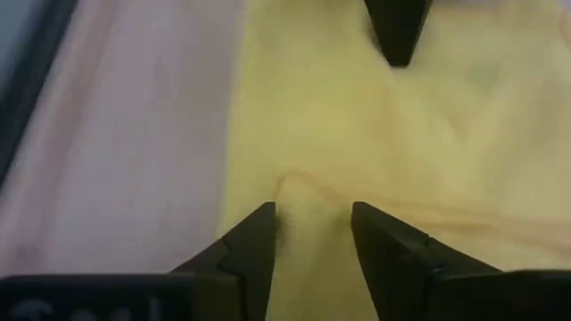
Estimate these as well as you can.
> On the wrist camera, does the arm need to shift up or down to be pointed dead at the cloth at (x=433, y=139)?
Up
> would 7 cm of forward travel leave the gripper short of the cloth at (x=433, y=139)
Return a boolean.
False
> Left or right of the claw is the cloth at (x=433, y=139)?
Right
